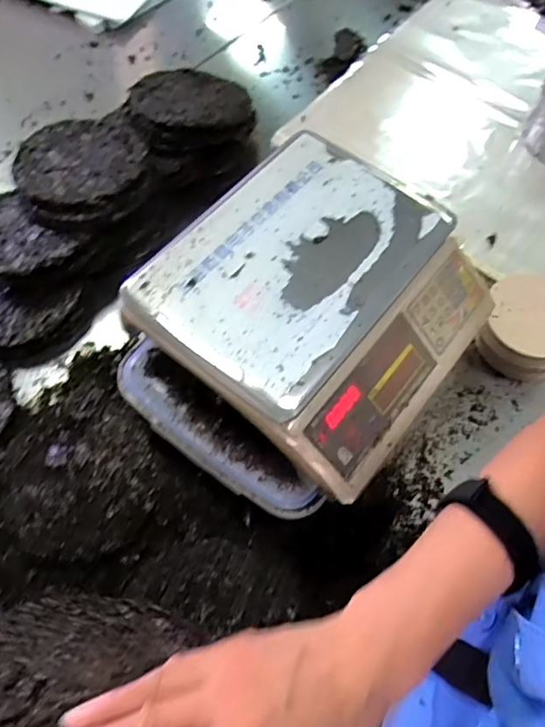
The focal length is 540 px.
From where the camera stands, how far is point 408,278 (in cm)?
59.2

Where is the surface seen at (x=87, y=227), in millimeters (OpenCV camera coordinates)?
(-276, -204, 816)

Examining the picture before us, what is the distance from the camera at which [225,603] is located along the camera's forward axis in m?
0.57

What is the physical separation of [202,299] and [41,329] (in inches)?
14.95

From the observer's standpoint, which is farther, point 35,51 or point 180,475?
point 35,51

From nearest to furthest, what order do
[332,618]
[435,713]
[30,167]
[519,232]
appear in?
1. [332,618]
2. [435,713]
3. [30,167]
4. [519,232]

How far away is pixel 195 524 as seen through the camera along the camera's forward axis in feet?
2.25

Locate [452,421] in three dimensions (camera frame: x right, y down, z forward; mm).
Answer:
(276, 88, 815)

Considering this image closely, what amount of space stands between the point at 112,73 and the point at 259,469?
0.96 m

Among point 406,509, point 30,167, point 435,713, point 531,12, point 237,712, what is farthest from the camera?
point 531,12

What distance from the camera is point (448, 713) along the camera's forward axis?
415mm

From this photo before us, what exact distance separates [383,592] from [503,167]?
1.02 meters

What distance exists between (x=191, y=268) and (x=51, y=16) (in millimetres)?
985

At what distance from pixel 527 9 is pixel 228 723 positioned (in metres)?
1.66

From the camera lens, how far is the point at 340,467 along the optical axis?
1.844 ft

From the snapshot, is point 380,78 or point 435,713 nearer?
point 435,713

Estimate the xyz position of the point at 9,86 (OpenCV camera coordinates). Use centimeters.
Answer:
(-54.7, -57.5, 113.5)

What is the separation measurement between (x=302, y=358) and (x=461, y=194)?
662 mm

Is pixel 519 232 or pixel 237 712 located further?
pixel 519 232

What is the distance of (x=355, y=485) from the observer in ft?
1.86

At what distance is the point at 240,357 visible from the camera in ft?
1.77

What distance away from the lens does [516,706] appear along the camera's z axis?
0.980 ft

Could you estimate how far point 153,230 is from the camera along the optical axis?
93.9 centimetres
